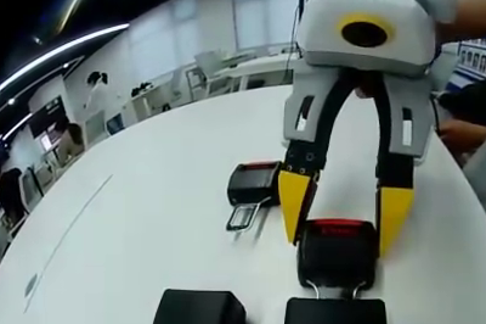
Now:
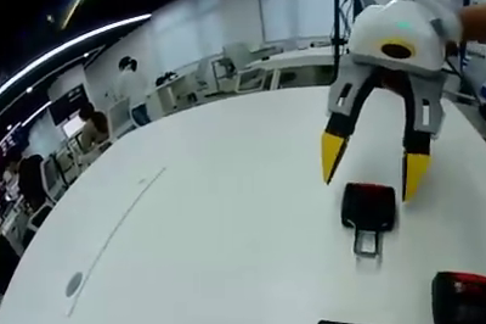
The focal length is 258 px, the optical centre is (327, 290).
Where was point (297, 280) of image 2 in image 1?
[184, 256]
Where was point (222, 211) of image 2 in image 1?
[144, 204]
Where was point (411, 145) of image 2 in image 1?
moved
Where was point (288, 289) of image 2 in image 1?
[175, 264]
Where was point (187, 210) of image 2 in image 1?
[120, 207]
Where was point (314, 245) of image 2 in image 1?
[206, 223]
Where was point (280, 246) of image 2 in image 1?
[178, 228]
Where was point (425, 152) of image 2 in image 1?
moved
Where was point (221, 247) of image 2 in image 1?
[135, 235]
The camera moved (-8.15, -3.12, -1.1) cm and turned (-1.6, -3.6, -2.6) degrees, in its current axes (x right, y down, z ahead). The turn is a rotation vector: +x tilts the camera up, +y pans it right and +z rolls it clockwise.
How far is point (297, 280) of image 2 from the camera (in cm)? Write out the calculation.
Same point in image 1: (184, 256)
Lens distortion: too large to triangulate
Depth by eye ≈ 20.8 cm
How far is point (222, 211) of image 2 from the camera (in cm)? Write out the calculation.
Same point in image 1: (144, 204)
Lens distortion: too large to triangulate
Depth by eye ≈ 25.9 cm
